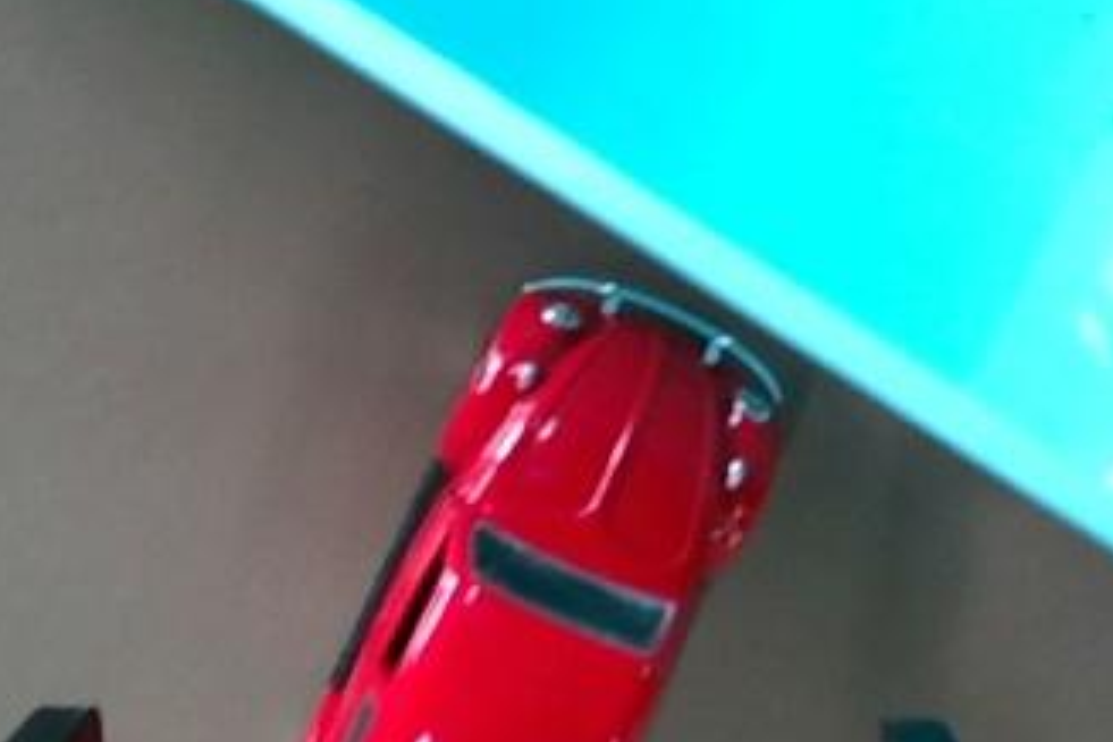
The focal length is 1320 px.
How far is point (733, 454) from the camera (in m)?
0.159
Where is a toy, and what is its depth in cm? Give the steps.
Location: (597, 481)
Edges: (374, 589), (644, 720)
Apparent size = sqrt((644 - 374)^2 + (720 - 589)^2) = 300 px
Real size: about 3.5 cm
Depth = focal length * real size / apparent size = 1320 * 3.5 / 300 = 15.4 cm
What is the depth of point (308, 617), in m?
0.170
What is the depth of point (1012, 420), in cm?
16.9
